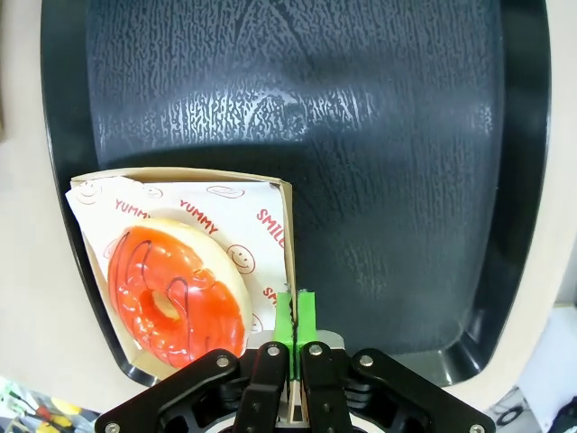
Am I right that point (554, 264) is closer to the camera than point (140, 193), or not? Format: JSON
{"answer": false}
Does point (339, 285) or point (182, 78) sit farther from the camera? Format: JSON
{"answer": "point (339, 285)"}
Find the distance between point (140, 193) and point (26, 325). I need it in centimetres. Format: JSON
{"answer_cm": 25.4}
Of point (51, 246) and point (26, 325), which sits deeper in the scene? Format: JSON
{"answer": "point (26, 325)"}
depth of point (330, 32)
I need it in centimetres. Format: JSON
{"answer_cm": 14.9}
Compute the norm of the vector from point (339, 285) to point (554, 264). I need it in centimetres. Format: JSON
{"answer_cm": 18.5}
